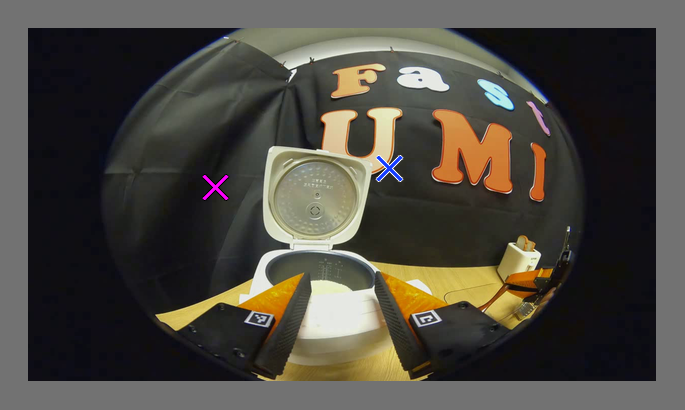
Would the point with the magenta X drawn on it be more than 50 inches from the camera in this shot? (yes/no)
No.

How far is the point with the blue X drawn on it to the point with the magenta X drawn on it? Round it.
~26 inches.

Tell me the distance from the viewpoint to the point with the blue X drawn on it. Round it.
~22 inches.

